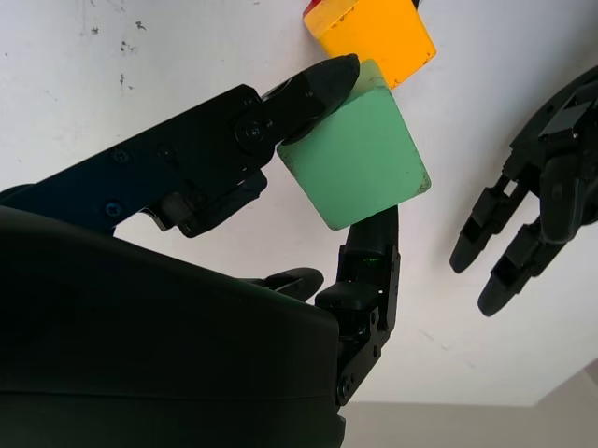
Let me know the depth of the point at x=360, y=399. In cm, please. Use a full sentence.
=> The picture puts the point at x=360, y=399 at a depth of 69.3 cm.
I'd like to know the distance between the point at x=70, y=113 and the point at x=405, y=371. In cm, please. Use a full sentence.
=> The estimated distance from the point at x=405, y=371 to the point at x=70, y=113 is 60.4 cm.
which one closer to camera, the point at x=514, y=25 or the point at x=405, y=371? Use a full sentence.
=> Looking at the point at x=514, y=25 and the point at x=405, y=371, the camera sits closer to the point at x=514, y=25.
